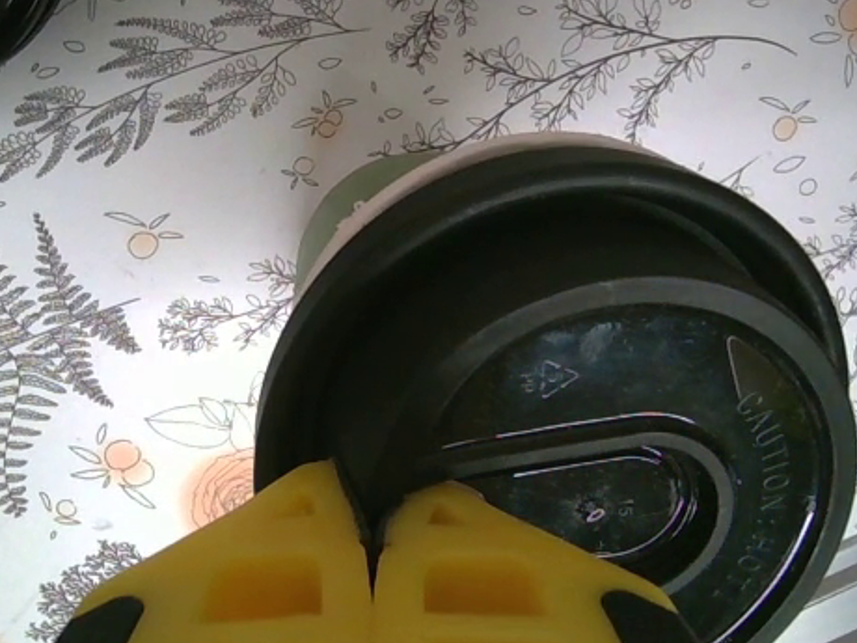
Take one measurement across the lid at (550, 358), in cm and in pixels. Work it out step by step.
Physical span ≈ 7.7 cm
Opposite edges: (325, 270), (853, 476)
Span in pixels = √((853 − 325)² + (476 − 270)²) = 567 px
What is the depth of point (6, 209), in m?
0.204
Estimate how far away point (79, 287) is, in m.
0.212
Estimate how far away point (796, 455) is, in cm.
9.7
